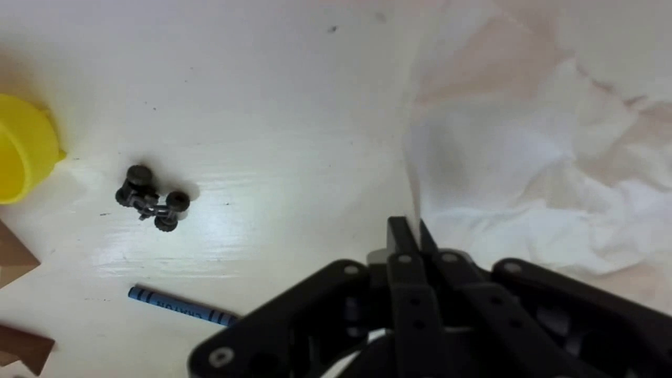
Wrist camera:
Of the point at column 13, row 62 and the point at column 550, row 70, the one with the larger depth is the point at column 13, row 62.
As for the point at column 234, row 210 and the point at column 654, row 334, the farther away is the point at column 234, row 210.
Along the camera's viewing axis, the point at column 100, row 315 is 31.1 cm out.
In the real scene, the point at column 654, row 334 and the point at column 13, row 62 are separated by 29.9 cm, point to point.
